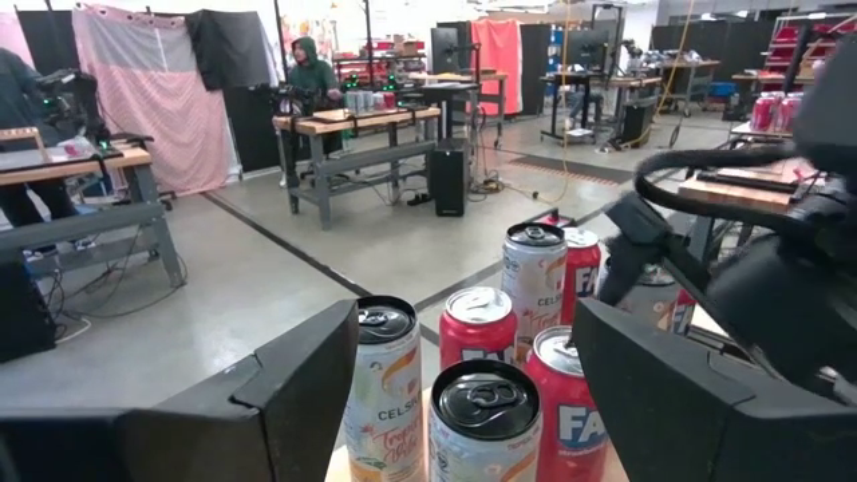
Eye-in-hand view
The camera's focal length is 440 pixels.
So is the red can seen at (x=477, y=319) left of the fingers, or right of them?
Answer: right
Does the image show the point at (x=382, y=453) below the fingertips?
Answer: yes
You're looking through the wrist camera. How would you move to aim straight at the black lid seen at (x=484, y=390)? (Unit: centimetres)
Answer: right: 1.6, then down: 8.9
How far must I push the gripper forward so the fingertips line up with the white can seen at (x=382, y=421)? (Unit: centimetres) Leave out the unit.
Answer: 12.6
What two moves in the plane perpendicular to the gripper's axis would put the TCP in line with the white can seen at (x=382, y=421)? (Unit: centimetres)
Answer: left: 4.2, then down: 14.6
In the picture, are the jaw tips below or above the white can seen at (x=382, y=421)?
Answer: above
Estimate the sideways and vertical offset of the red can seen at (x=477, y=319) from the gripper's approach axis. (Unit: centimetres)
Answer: right: 2.5, then down: 11.3
